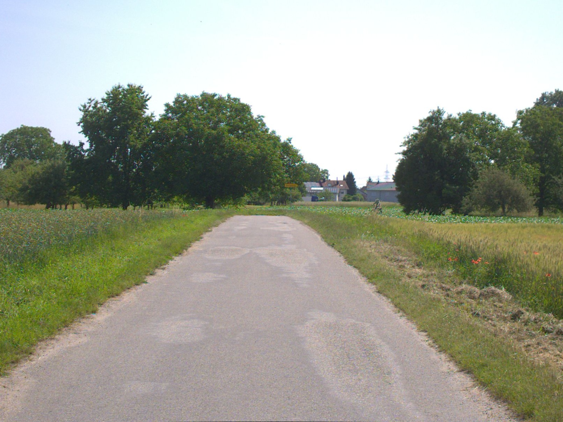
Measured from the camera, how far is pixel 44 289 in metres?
15.9

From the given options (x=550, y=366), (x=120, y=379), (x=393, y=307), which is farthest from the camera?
(x=393, y=307)

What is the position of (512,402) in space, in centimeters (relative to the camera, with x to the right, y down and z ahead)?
(166, 137, 872)

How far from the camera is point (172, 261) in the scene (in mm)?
23426

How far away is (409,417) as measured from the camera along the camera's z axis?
8392 millimetres

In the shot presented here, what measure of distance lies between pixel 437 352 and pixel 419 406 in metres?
2.72

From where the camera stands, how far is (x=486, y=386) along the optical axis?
31.6ft

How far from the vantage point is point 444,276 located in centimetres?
2008

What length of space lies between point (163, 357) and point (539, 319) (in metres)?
4.90

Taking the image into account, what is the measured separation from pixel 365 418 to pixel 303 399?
81 cm

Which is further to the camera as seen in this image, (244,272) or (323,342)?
(244,272)

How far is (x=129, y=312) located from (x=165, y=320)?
3.66 ft

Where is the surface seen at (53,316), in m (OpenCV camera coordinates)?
(-2.51, 1.15, 13.25)

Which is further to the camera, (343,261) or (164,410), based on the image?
(343,261)

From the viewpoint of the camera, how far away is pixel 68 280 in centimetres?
1831

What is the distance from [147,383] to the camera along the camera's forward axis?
9.60 m

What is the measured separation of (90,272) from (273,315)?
5.18 m

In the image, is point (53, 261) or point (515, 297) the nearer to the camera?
point (515, 297)

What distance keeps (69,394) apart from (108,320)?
5.29 metres

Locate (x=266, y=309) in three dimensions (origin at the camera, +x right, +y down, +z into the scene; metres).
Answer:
(-0.18, 1.24, 15.25)

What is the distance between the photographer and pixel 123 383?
379 inches

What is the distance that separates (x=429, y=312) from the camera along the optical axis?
14560 millimetres

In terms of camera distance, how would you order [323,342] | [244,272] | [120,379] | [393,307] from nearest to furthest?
[120,379] < [323,342] < [393,307] < [244,272]
